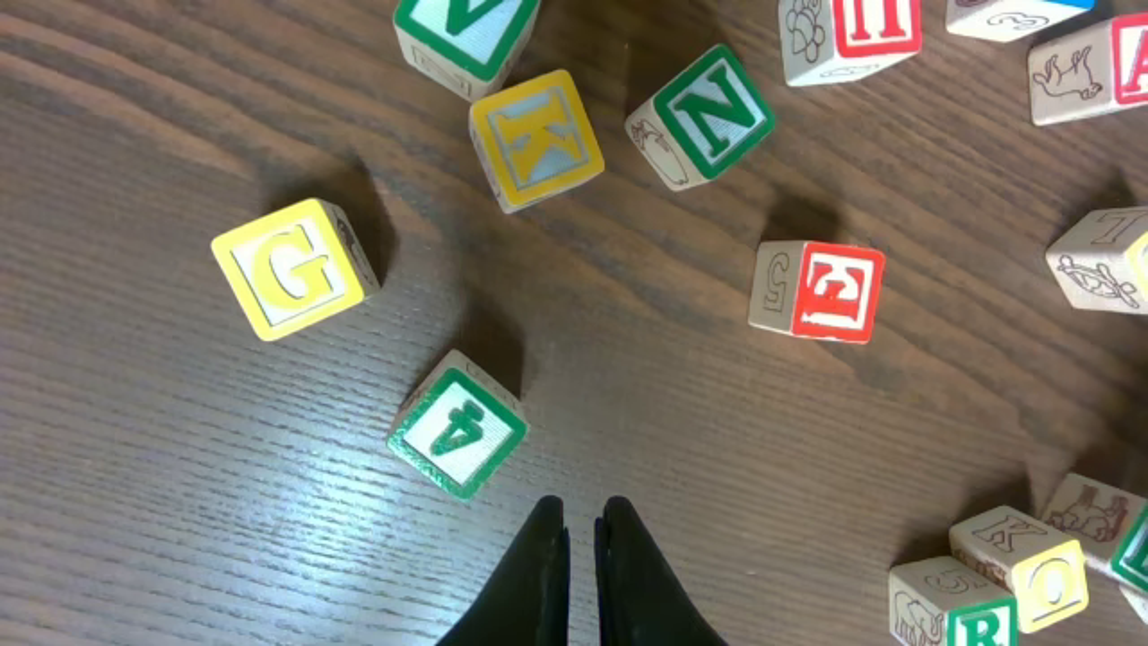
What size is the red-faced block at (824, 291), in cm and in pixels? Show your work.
Actual size ≈ 4.0 cm
Edges: (753, 281), (877, 299)
Apparent size = √((877 − 753)² + (299 − 281)²) = 125 px
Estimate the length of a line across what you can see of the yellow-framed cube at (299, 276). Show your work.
Actual size ≈ 3.1 cm
Edges: (270, 213), (320, 321)
Apparent size = √((320 − 270)² + (321 − 213)²) = 119 px
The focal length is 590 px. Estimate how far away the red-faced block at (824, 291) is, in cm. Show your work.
Distance = focal length × actual size ÷ apparent size = 590 × 4.0 ÷ 125 = 18.9 cm
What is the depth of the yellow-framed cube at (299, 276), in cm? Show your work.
Distance = focal length × actual size ÷ apparent size = 590 × 3.1 ÷ 119 = 15.4 cm
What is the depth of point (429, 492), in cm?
19.8
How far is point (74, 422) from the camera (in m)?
0.175
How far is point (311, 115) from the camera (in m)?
0.178
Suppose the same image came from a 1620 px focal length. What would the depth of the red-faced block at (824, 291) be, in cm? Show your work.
Distance = focal length × actual size ÷ apparent size = 1620 × 4.0 ÷ 125 = 51.8 cm
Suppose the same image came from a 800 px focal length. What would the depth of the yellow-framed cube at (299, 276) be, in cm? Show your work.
Distance = focal length × actual size ÷ apparent size = 800 × 3.1 ÷ 119 = 20.8 cm
